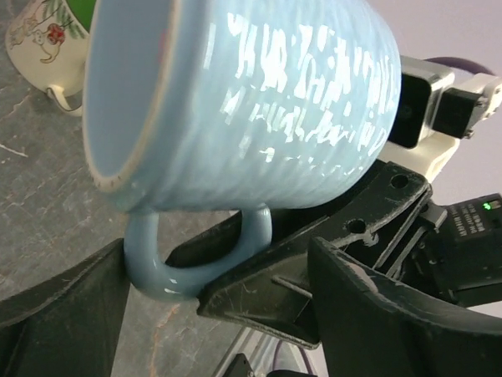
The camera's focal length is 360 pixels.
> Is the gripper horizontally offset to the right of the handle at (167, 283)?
yes
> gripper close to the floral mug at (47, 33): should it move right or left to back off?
right
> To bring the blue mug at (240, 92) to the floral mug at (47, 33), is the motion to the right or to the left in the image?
left
